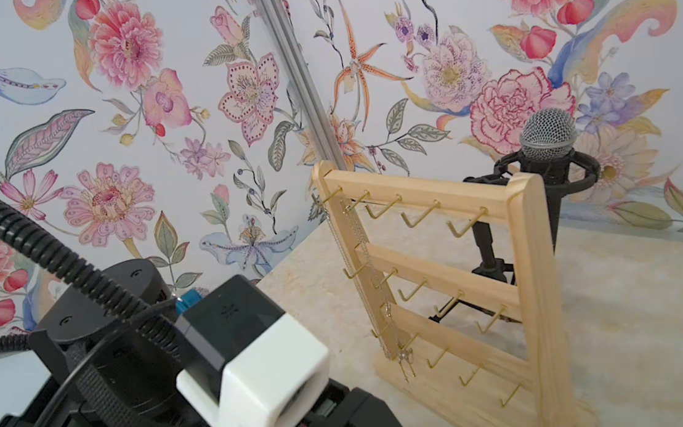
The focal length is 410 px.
How far away from the viewer does point <291, 359> sit (m)? Answer: 0.115
So how far away from us is point <46, 42> in this picture (m)? Answer: 0.629
Looking from the camera, how much further away is point <147, 92> than point <563, 421> (m)? Answer: 0.357
